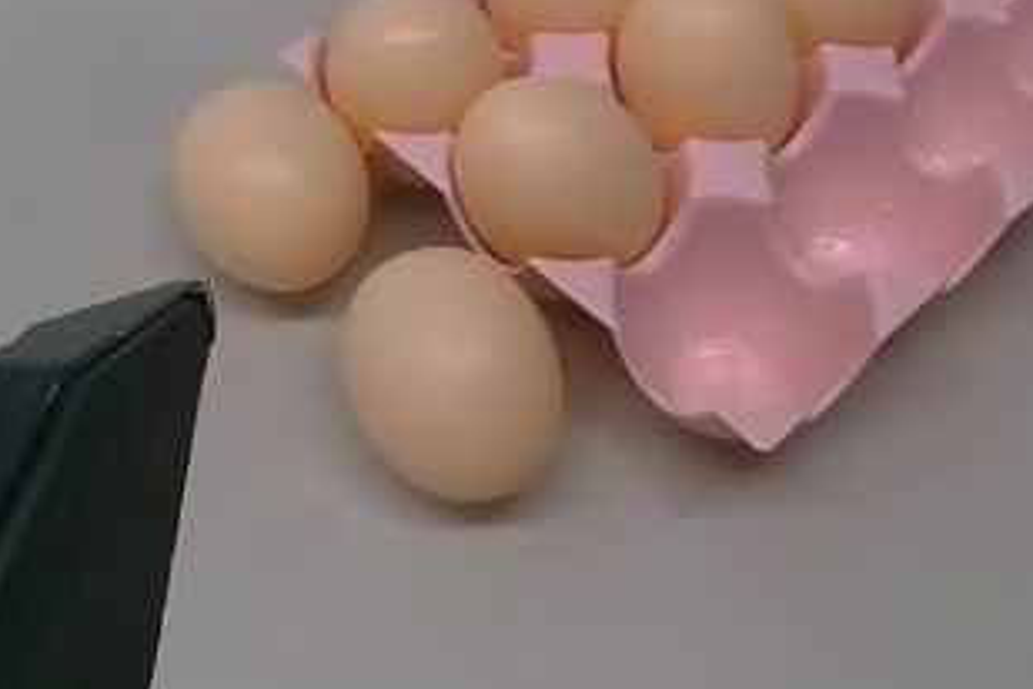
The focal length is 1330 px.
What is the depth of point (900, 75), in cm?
29.3
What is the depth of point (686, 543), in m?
0.24
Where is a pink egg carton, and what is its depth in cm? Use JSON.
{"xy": [804, 252], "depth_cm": 27.3}
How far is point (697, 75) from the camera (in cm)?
27.3
